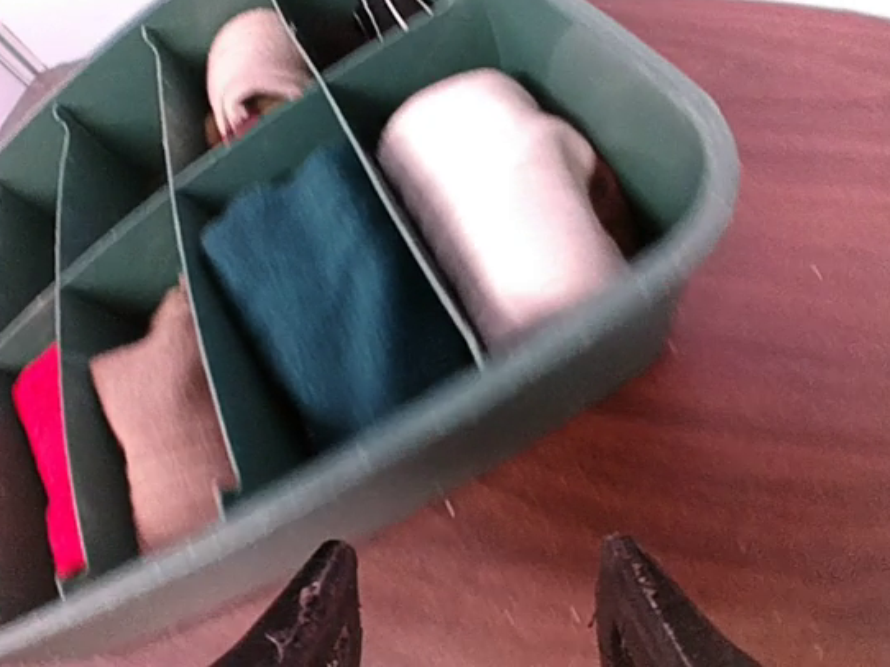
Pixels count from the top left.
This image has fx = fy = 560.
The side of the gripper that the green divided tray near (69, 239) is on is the left.
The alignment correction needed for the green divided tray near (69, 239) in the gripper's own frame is 15.9 cm left and 2.6 cm up.
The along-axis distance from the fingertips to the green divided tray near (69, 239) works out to 10.8 cm.
